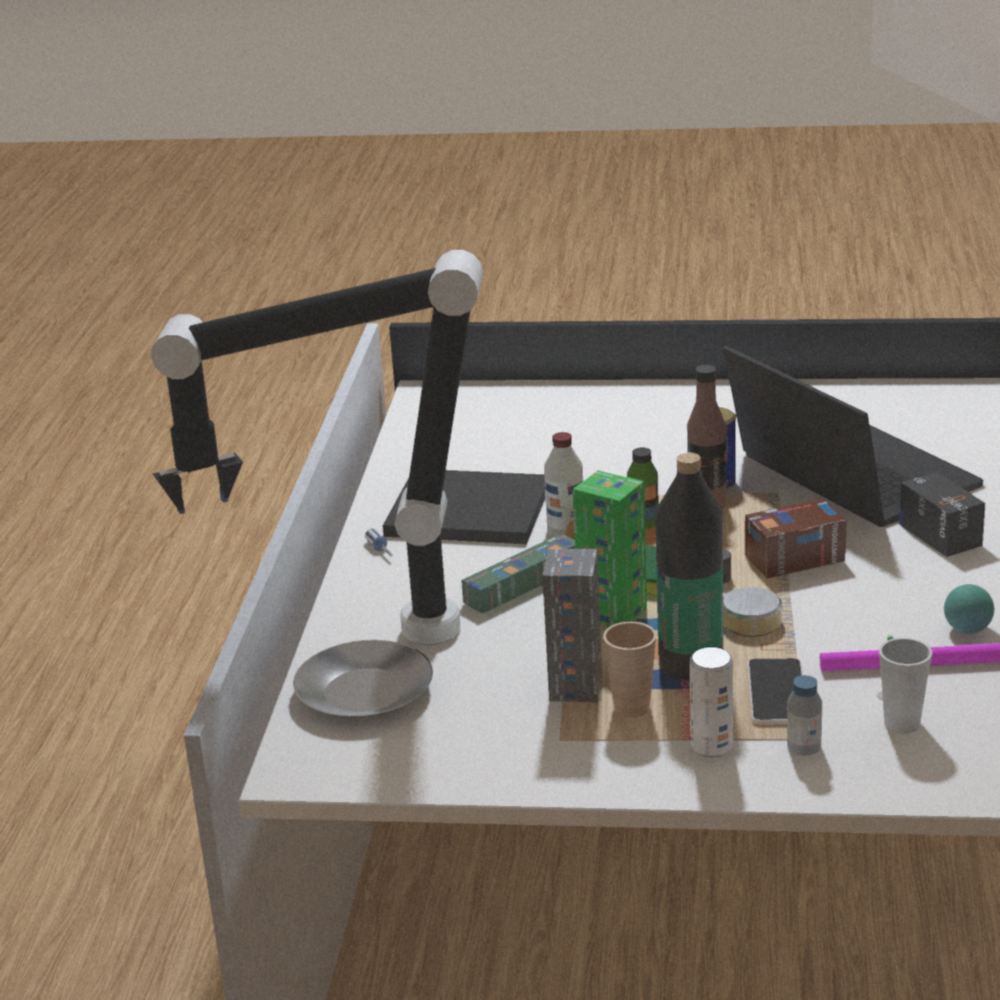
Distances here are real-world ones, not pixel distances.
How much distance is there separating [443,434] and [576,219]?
12.402 feet

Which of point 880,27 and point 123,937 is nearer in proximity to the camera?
point 123,937

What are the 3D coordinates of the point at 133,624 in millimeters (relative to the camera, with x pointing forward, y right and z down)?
(4185, -783, 266)

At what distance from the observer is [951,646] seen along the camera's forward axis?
2622 millimetres

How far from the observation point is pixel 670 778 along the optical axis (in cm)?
243.7

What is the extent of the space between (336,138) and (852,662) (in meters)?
4.97

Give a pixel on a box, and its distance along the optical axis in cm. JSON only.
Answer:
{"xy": [942, 514], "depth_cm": 286.5}

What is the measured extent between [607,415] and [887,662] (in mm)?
1039

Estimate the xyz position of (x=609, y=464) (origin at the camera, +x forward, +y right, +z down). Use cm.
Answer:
(321.4, 18.0, -5.8)

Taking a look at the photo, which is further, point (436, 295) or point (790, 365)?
point (790, 365)

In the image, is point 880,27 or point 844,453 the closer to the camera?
point 844,453

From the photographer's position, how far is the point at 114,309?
5.82 m

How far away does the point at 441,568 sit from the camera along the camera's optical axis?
2722mm

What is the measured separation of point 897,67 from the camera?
7.52m

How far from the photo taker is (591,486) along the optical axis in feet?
8.83

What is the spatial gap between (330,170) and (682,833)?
3.96 meters

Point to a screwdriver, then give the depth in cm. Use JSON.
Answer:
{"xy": [377, 540], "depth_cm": 298.4}

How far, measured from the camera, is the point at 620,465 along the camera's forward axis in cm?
320.8

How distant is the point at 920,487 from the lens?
2.93 m
